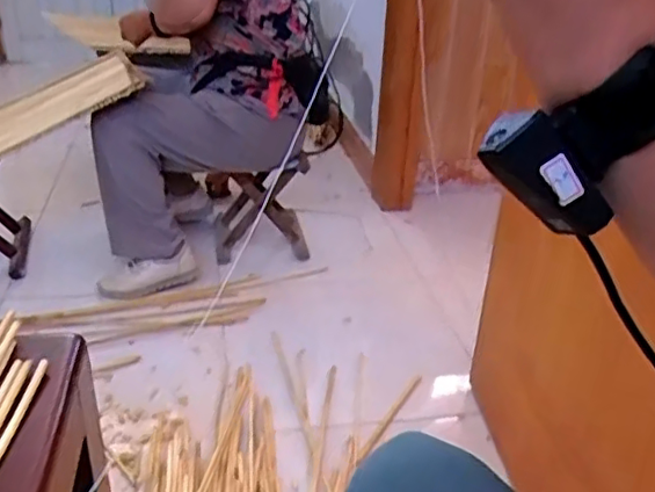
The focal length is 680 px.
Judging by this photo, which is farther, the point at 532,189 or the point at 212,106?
the point at 212,106

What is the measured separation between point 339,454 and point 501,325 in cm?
35.4

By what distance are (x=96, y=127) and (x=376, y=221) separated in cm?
82.8

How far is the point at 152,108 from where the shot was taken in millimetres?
1521

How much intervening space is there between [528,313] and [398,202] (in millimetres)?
1471

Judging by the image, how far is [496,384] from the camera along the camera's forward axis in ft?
3.978

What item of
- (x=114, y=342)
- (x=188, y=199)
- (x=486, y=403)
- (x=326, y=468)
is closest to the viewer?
(x=326, y=468)

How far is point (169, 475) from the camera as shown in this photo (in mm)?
1088

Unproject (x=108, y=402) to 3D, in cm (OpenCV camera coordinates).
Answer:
(-40.7, 29.0, 124.1)

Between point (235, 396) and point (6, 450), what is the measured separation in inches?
31.67

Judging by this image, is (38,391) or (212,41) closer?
(38,391)

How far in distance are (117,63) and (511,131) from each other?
1369 mm

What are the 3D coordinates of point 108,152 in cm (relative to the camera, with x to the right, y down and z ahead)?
(-51.8, -22.1, 157.9)

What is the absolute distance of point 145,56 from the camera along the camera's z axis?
2155mm

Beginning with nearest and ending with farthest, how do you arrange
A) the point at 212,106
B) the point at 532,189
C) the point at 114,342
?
the point at 532,189 → the point at 114,342 → the point at 212,106

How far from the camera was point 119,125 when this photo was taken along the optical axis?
1.537 metres

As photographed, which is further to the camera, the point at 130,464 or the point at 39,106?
the point at 39,106

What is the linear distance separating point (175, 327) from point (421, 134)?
3.377 feet

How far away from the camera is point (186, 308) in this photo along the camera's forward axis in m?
1.600

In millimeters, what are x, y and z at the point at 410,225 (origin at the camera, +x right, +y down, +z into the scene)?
(248, -61, 2053)

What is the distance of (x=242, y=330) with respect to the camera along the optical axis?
1.524 meters

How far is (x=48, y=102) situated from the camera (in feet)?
4.899

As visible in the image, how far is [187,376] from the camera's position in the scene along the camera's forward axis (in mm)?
1362
